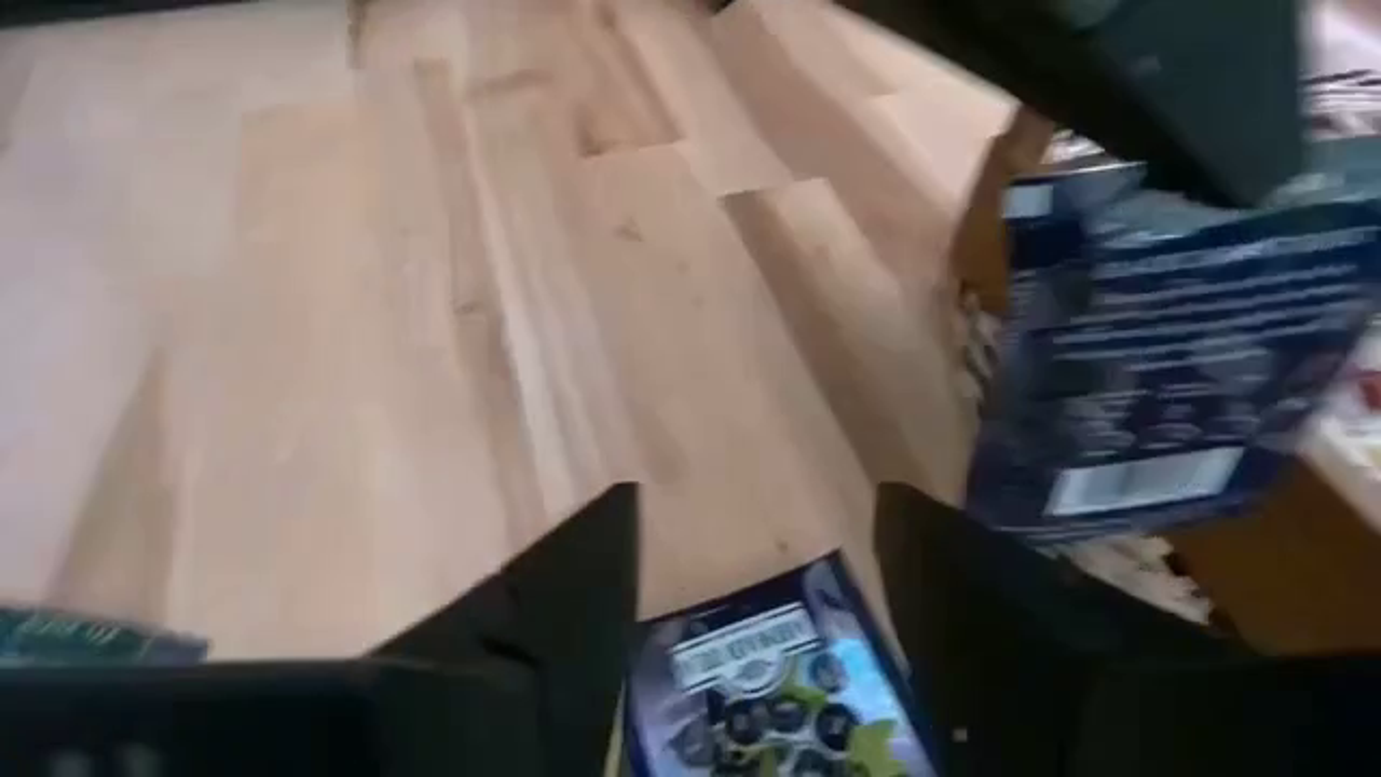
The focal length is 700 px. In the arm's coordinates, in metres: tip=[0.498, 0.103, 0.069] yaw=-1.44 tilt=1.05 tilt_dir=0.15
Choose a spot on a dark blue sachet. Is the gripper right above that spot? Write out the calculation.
Dark blue sachet: at (769, 696)
Going straight down, the gripper lands at: (764, 653)
Offset right in the image ≈ 0.001 m
Offset up in the image ≈ -0.009 m
Image right, in the arm's axes = (cos(yaw), sin(yaw)) = (cos(-1.44), sin(-1.44)) = (0.130, -0.991)
Image up, in the arm's axes = (-sin(yaw), cos(yaw)) = (0.991, 0.130)
Move = offset right × image right + offset up × image up = 0.001 × (0.130, -0.991) + (-0.009) × (0.991, 0.130) = (-0.009, -0.002) m
New position = tip + move = (0.498, 0.103) + (-0.009, -0.002) = (0.489, 0.101) m
Distance to move = √((-0.009)² + (-0.002)²) = 0.009 m
Lined up (within 0.02 m)? 0.009 < 0.02, so yes
